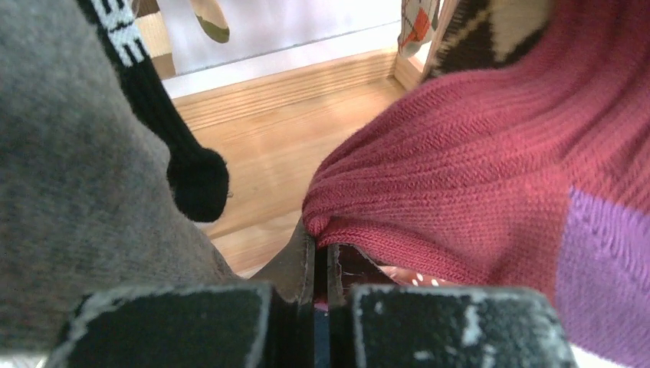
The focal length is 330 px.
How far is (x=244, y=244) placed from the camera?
295mm

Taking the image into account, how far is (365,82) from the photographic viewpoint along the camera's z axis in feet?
1.67

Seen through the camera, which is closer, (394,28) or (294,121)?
(294,121)

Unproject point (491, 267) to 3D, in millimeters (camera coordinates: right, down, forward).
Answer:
(48, 24, 96)

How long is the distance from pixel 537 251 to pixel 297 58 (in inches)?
21.36

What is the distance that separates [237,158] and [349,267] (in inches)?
14.21

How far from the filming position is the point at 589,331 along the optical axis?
86mm

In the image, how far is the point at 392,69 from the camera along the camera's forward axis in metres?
0.51

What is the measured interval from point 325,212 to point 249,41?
51.9 centimetres

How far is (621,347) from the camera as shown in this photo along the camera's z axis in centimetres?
8.3

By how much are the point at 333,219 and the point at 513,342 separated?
0.266ft

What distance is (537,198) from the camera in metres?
0.08

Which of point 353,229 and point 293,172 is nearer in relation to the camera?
point 353,229

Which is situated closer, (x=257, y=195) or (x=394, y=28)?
(x=257, y=195)

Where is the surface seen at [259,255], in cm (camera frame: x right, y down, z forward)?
(-6.3, 6.6, 31.0)

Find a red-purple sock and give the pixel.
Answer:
(460, 169)

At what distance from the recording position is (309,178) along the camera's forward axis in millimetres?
400

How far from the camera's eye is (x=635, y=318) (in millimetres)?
80
